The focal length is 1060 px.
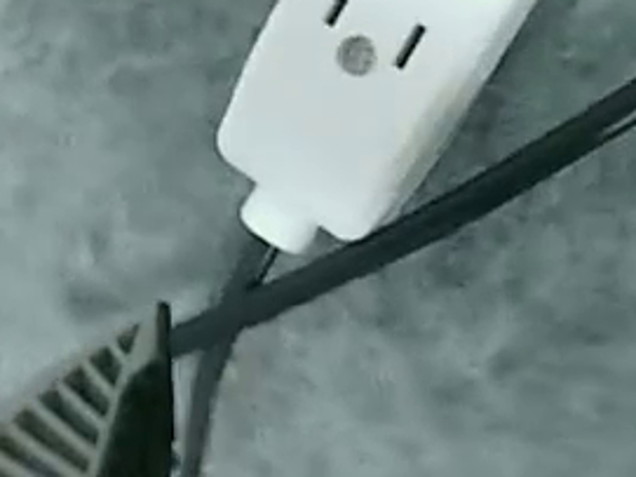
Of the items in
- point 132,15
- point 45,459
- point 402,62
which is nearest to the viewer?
point 45,459

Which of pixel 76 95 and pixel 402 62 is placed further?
pixel 76 95

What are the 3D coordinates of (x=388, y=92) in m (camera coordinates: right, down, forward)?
(0.010, -0.021, 0.151)

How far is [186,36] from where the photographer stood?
0.182m

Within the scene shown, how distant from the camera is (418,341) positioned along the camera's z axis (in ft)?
0.577

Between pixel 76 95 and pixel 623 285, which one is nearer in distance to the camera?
pixel 623 285

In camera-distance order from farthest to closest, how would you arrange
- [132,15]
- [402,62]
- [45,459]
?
1. [132,15]
2. [402,62]
3. [45,459]

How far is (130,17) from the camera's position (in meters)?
0.185

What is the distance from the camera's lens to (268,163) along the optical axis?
160 millimetres

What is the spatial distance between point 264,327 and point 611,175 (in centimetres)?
6.4

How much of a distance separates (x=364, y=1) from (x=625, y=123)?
43 mm

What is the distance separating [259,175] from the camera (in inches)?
6.34

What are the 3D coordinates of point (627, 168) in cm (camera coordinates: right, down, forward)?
(4.7, -1.1, 16.1)

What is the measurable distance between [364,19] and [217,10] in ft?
0.126

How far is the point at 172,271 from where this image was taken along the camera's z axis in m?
0.189

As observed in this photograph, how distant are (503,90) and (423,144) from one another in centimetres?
2.1

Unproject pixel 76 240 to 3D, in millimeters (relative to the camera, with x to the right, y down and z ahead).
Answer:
(-45, 0, 195)

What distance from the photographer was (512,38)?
0.160 meters

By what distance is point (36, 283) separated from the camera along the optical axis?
199 mm

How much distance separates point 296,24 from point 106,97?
49 millimetres

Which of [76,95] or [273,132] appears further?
[76,95]

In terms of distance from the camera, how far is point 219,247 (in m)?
0.186

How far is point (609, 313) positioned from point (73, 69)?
3.99 inches
